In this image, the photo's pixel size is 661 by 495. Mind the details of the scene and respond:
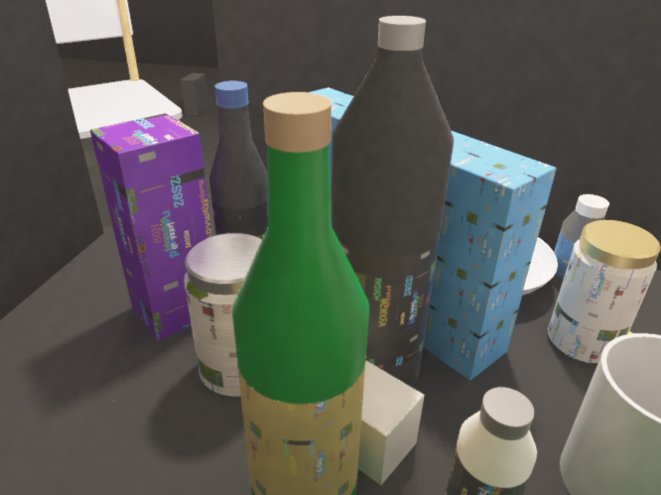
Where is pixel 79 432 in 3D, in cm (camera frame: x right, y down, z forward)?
(-21.1, 15.5, 44.1)

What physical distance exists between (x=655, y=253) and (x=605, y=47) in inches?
19.44

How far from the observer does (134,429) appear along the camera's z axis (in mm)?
445

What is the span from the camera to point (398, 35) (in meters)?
0.335

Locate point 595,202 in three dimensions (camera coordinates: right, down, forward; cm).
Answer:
(28.3, -4.8, 57.3)

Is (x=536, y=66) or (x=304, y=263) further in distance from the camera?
(x=536, y=66)

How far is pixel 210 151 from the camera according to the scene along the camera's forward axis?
8.101ft

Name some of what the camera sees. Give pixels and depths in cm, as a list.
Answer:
- mug [627,439]: 34.5 cm
- box [155,211]: 46.7 cm
- bottle [301,338]: 26.1 cm
- jar [602,288]: 47.0 cm

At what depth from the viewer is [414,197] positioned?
0.368 metres

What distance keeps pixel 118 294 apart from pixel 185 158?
21.9cm

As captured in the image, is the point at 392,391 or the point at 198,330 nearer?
the point at 392,391

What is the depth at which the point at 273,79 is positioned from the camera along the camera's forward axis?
3.184 feet

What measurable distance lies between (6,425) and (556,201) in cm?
88.5

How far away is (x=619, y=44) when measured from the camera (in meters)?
0.806

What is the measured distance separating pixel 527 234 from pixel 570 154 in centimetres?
55.0

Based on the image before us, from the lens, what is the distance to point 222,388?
1.527 ft

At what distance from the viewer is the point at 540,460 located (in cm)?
42.9

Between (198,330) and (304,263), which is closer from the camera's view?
(304,263)
